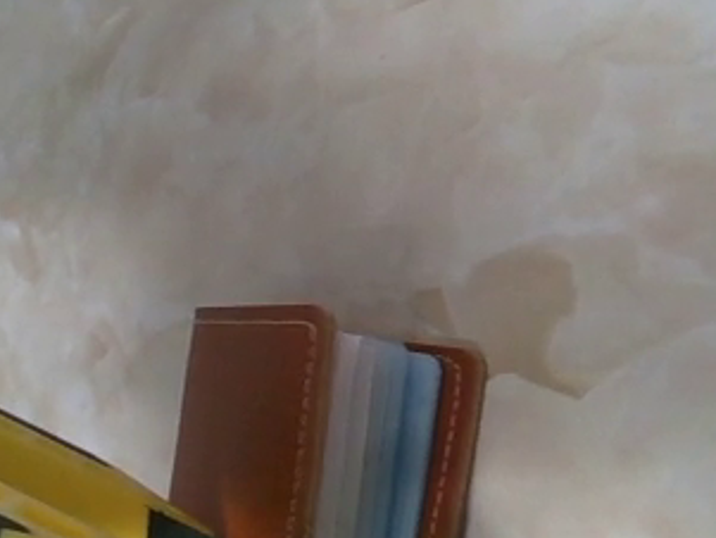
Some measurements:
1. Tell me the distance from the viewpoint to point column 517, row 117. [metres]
I'd estimate 0.183 metres.
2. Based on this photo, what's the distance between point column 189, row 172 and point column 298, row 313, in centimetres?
Close to 10.6 centimetres.
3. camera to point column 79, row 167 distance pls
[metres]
0.312 metres, roughly.
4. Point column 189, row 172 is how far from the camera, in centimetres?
I'd say 26.4 centimetres.
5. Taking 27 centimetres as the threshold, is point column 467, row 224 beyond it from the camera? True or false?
False.
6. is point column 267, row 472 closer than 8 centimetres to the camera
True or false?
False.
